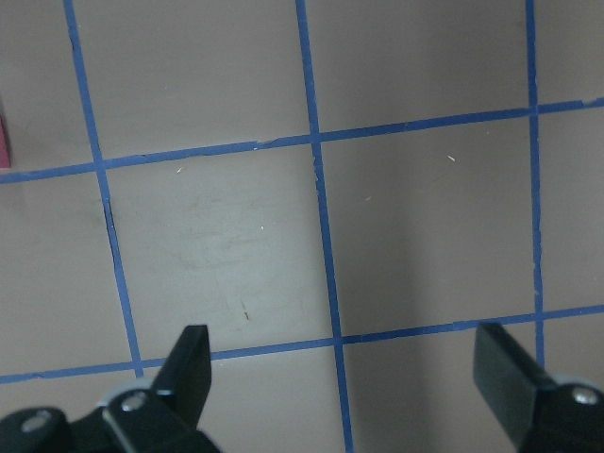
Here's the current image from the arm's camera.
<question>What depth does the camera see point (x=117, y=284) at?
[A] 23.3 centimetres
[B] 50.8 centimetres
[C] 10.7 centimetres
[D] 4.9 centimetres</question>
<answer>[B]</answer>
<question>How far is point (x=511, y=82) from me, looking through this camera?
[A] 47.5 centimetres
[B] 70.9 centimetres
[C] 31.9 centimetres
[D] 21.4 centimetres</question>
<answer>[A]</answer>
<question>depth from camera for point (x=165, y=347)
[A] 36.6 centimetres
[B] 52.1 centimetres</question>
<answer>[B]</answer>
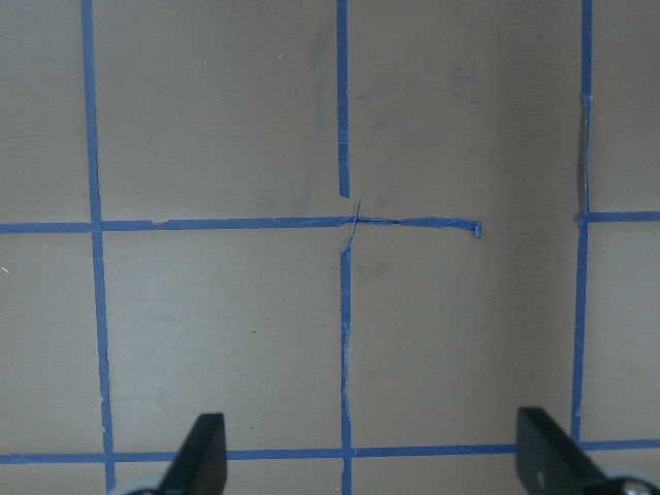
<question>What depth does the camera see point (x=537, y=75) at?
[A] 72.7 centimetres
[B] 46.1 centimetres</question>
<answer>[B]</answer>
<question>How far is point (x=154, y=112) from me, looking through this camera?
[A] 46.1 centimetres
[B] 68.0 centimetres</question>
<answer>[A]</answer>
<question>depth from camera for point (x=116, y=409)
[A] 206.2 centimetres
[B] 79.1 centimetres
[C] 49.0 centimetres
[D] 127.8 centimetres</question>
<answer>[C]</answer>
